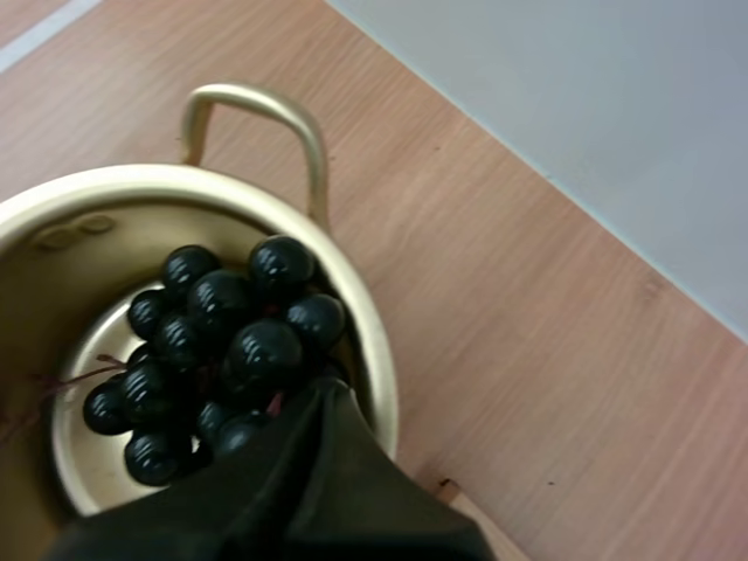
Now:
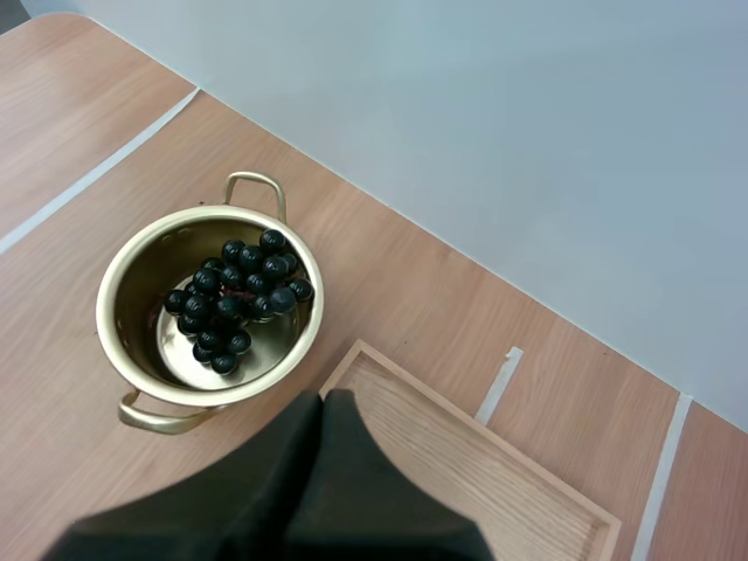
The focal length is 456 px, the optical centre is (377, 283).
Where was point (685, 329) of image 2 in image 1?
out of view
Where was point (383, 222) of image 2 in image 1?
[532, 210]
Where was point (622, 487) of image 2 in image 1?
out of view
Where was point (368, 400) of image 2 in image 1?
out of view
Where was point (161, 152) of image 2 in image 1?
[123, 29]
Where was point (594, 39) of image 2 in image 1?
out of view
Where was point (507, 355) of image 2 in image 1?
out of view
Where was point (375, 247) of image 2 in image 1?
[510, 263]
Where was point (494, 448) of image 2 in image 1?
out of view
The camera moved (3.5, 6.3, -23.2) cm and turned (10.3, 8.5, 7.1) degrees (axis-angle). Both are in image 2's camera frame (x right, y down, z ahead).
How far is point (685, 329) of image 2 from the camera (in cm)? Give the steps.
Match in image 1: out of view, so can't triangulate
Depth ≈ 38.0 cm
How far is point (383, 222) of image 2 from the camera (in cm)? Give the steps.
Match in image 1: (532, 210)
Lens distortion: small
Without the rotation = (532, 210) rotated by (-10.3, -8.5, -7.1) degrees = (453, 280)
Parallax in x = 453 - 383 = 70 px
Pixels from centre = 453 - 377 = 76 px
Depth = (focal length * move right - pixels from centre * move ahead) / parallax = (456 * 3.5 - 76 * (-23.2)) / 70 = (1596 - (-1763.2)) / 70 = 3359.2 / 70 = 48.0 cm
